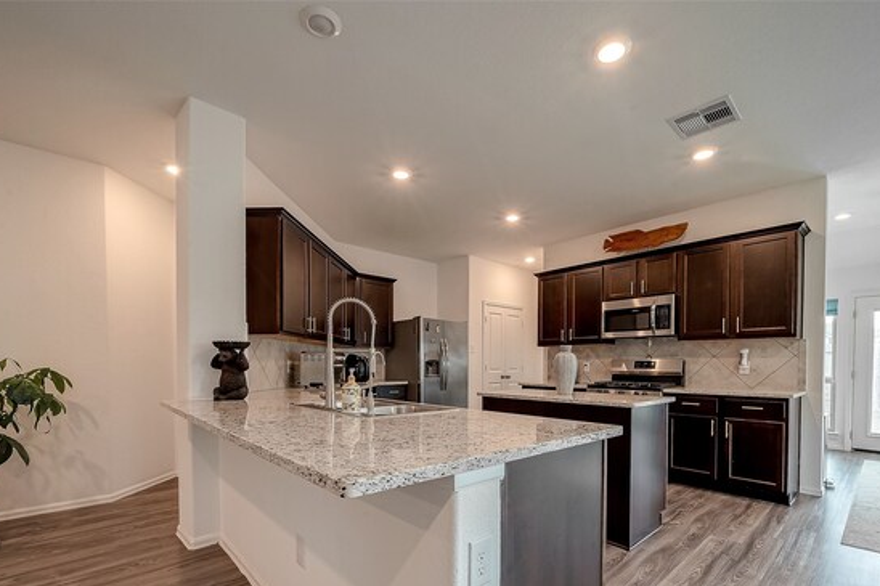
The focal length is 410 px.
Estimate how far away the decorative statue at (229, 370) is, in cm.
239.8
